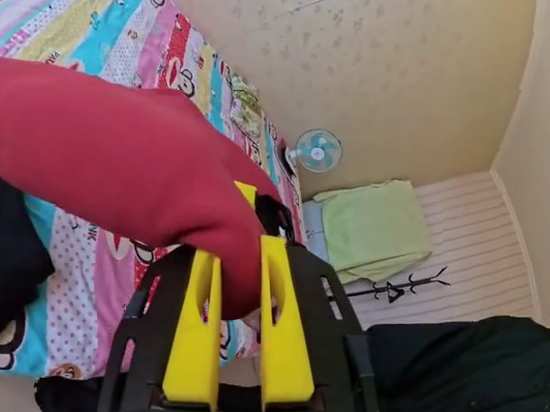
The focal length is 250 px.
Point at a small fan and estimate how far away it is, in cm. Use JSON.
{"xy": [316, 149], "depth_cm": 157.8}
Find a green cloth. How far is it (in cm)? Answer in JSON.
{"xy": [372, 227], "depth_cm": 217.2}
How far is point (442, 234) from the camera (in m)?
2.13
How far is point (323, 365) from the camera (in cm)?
6.8
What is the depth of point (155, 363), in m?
0.07
